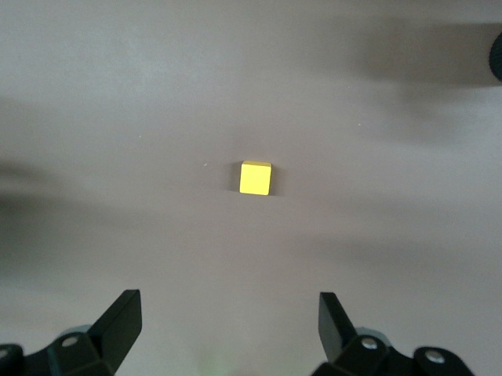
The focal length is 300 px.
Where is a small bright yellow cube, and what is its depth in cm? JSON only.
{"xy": [255, 172], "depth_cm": 51.2}
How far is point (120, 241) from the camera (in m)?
0.607
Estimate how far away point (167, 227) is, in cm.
59.4
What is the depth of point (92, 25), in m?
0.517
